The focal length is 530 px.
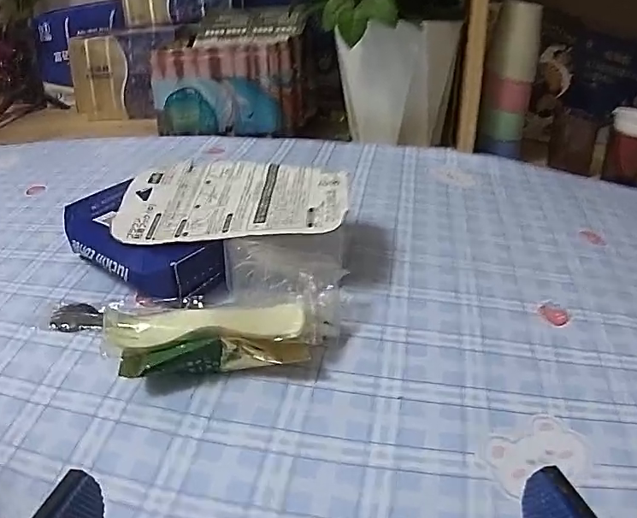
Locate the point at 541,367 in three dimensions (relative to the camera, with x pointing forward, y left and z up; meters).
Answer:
(0.314, -0.145, -0.067)

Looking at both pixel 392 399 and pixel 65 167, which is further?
pixel 65 167

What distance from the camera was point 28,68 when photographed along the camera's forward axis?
100.8 centimetres

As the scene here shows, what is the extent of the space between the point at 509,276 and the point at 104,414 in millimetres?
315

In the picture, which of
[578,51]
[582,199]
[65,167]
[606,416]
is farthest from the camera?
[578,51]

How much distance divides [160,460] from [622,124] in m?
0.687

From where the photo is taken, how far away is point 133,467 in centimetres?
24.5

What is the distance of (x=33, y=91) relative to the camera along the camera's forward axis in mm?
1038

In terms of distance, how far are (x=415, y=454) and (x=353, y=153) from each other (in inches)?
17.59

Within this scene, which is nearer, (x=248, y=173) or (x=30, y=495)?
(x=30, y=495)

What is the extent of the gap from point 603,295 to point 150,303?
0.355m

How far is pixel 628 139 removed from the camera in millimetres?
620

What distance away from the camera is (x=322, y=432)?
270 millimetres

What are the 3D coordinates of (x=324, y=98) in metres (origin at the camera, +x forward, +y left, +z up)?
(0.858, -0.010, 0.270)

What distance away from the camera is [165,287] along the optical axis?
343 millimetres

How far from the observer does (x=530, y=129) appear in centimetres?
79.6

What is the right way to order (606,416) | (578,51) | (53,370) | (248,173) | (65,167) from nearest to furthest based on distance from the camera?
(606,416)
(53,370)
(248,173)
(65,167)
(578,51)

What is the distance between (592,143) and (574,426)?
535mm

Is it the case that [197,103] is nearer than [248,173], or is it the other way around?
[248,173]

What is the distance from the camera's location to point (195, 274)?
1.153ft

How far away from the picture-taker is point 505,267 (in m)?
0.418

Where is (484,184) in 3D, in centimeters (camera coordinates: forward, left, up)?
(57.1, -18.5, 8.7)

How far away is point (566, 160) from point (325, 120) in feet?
1.228
